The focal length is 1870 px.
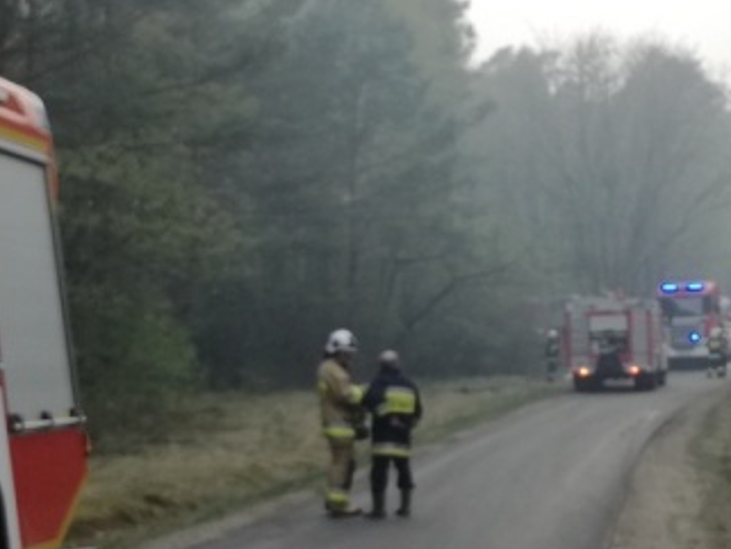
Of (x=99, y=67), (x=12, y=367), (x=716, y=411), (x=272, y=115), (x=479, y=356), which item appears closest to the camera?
(x=12, y=367)

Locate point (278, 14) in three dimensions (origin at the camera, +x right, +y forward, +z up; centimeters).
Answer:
(-175, 3951, 536)

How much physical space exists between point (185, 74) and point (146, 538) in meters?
14.0

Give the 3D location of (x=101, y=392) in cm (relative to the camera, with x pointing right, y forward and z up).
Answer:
(-417, 3040, -190)

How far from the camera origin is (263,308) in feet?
168

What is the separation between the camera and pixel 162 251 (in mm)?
27456

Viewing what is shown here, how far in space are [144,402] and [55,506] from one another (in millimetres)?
21455

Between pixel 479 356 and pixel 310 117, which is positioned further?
pixel 479 356

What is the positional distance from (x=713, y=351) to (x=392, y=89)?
17.0 metres

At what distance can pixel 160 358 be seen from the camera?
32308 mm

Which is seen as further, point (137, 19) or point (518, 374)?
point (518, 374)

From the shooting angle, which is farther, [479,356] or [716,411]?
[479,356]

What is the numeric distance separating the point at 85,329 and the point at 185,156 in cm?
341

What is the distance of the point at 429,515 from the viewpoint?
61.0ft

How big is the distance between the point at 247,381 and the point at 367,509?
101 feet

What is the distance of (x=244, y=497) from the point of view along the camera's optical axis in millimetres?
21756

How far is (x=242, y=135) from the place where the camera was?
1358 inches

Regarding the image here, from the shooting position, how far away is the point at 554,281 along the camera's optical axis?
6386 cm

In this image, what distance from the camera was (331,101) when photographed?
1906 inches

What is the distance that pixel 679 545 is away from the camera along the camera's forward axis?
15835mm

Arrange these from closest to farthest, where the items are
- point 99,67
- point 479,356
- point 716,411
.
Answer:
point 99,67
point 716,411
point 479,356

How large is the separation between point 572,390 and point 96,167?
27.2m

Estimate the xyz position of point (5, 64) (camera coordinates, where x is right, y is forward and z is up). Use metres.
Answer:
(-4.82, 26.20, 2.81)
